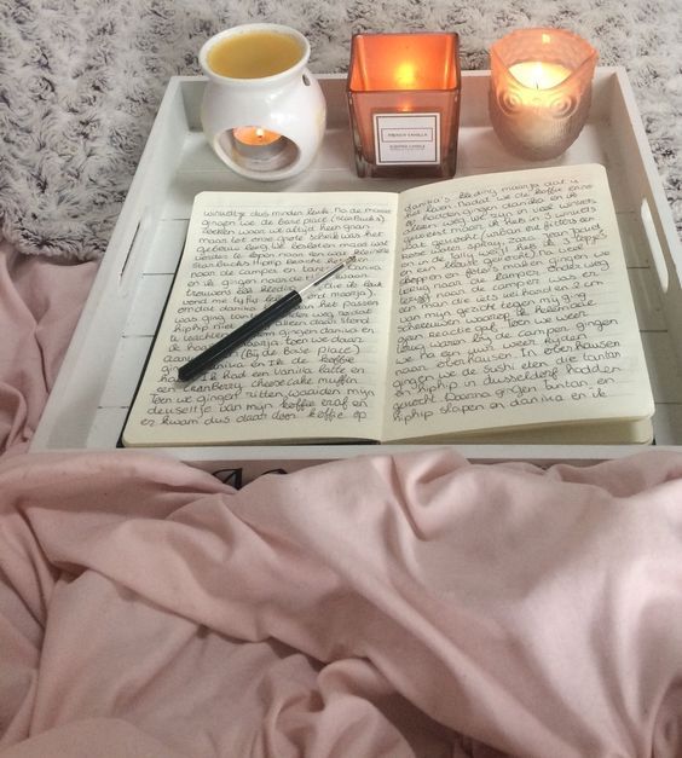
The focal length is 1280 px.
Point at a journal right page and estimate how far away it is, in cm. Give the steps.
Position in the image: (515, 310)
Edge pixels: (501, 174), (527, 435)
Size in the image = √((527 - 501)² + (435 - 174)²) = 262 px
Real size ≈ 16.2 cm
Depth = focal length × real size / size in the image = 1280 × 16.2 / 262 = 79.1 cm
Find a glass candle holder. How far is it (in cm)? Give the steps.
Position in the image: (404, 103)
Edge pixels: (403, 34), (405, 175)
Size in the image = √((405 - 403)² + (175 - 34)²) = 141 px
Real size ≈ 9.7 cm
Depth = focal length × real size / size in the image = 1280 × 9.7 / 141 = 88.1 cm
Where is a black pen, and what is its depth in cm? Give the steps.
Position in the image: (253, 327)
Edge pixels: (178, 379), (354, 256)
Size in the image = √((354 - 178)² + (379 - 256)²) = 215 px
Real size ≈ 13.2 cm
Depth = focal length × real size / size in the image = 1280 × 13.2 / 215 = 78.6 cm
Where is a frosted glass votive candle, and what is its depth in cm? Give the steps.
Position in the image: (539, 91)
Edge pixels: (531, 160), (549, 29)
Size in the image = √((549 - 531)² + (160 - 29)²) = 132 px
Real size ≈ 9.0 cm
Depth = focal length × real size / size in the image = 1280 × 9.0 / 132 = 87.3 cm
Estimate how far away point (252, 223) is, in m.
0.87
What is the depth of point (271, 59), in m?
0.88
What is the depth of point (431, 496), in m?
0.67
